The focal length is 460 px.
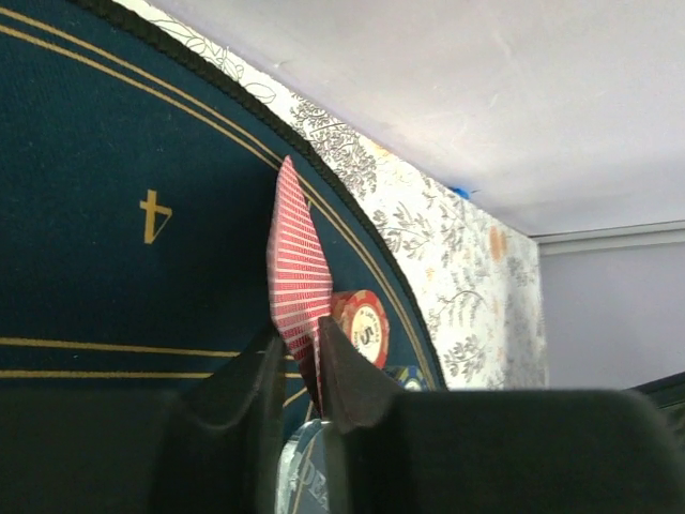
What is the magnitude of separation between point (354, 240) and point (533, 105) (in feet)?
0.400

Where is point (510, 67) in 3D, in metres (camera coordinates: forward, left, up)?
(0.211, -0.074, 0.085)

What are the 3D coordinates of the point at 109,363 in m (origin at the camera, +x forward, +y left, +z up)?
(0.115, 0.061, -0.028)

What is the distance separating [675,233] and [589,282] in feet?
0.412

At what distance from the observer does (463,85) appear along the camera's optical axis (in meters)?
0.224

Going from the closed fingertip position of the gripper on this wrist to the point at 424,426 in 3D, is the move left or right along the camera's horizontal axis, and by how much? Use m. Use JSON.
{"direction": "right", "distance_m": 0.019}

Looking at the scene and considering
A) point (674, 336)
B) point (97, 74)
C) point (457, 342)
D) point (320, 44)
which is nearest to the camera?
point (97, 74)

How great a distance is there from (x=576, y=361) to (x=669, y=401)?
279mm

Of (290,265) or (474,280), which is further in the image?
(474,280)

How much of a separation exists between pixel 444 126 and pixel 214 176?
166 mm

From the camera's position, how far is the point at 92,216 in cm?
11.5

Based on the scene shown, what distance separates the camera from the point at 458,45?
0.191 meters

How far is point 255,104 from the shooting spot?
0.177 m

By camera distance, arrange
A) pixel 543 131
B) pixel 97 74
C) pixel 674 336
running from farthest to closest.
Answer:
1. pixel 674 336
2. pixel 543 131
3. pixel 97 74

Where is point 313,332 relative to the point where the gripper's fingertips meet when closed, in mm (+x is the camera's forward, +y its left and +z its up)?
(8, -3, -5)

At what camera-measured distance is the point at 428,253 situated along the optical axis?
32.8 centimetres

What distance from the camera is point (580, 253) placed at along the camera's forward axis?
0.732m

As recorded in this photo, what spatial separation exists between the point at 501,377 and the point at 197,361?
39.1 cm

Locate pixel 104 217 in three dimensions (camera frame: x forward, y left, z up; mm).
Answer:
(118, 63, 10)

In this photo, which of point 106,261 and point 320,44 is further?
point 320,44

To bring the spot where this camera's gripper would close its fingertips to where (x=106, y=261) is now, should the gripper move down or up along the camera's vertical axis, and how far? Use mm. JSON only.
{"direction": "up", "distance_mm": 19}

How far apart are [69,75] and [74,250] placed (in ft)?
0.147

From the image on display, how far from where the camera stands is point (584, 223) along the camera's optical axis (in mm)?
637

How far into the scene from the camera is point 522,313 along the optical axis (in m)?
0.572

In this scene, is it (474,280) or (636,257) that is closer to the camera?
(474,280)

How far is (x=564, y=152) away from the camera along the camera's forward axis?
1.105 feet

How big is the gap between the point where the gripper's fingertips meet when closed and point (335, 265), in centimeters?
6.9
